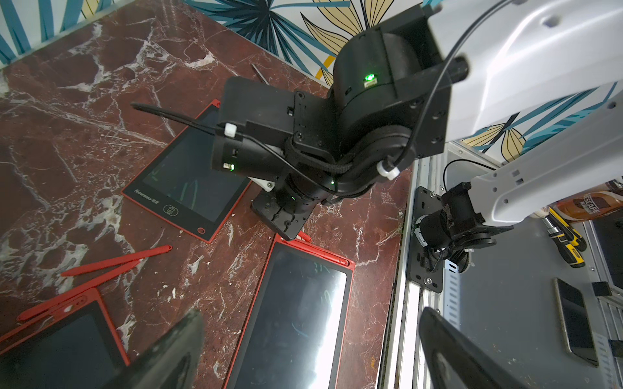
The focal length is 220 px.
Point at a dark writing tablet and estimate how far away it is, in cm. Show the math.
Pixel: (288, 350)
Endpoints: (250, 310), (341, 341)
Span in the image = sqrt((341 - 250)^2 + (341 - 310)^2) = 96 px
Physical span: about 14.0 cm
Distance from the camera = focal length * physical span / span in the image = 220 * 14.0 / 96 = 32.1 cm
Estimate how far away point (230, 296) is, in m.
0.306
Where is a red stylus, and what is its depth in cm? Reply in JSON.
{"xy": [89, 268], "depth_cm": 27.0}
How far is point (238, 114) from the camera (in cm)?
14.4
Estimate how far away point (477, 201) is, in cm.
32.0
